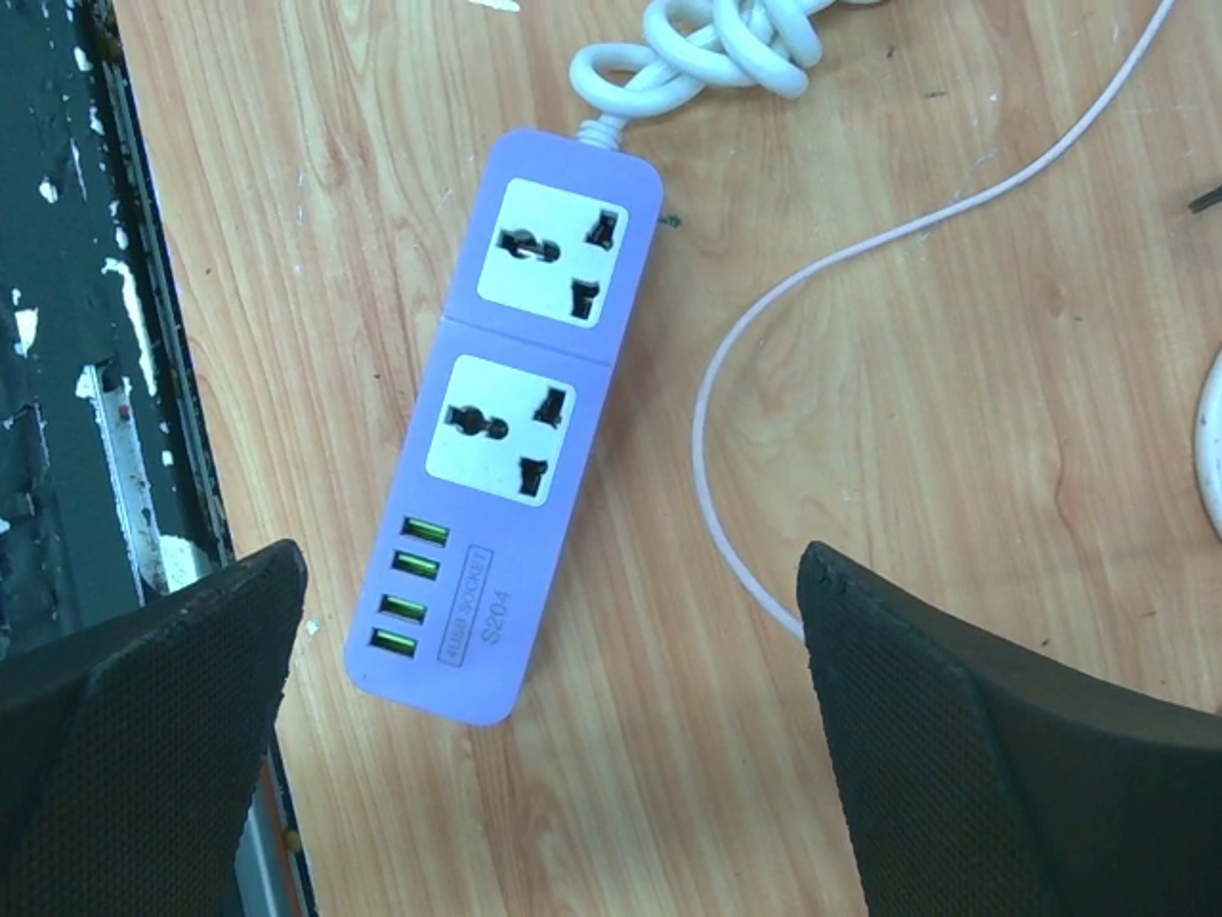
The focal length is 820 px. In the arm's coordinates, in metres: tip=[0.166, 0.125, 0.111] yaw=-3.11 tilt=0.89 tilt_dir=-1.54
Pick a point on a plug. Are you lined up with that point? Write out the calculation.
Plug: at (466, 554)
Spot straight below the gripper: (559, 534)
Error right in the image ≈ -0.024 m
Error up in the image ≈ -0.005 m
Image right, in the arm's axes = (cos(yaw), sin(yaw)) = (cos(-3.11), sin(-3.11)) = (-1.000, -0.032)
Image up, in the arm's axes = (-sin(yaw), cos(yaw)) = (0.032, -1.000)
Move = error right * image right + error up * image up = -0.024 * (-1.000, -0.032) + (-0.005) * (0.032, -1.000) = (0.024, 0.006) m
New position = tip + move = (0.166, 0.125) + (0.024, 0.006) = (0.190, 0.131) m
Length of the move = sqrt(0.024^2 + 0.006^2) = 0.025 m
Lined up (within 0.02 m)? 0.025 >= 0.02, so no
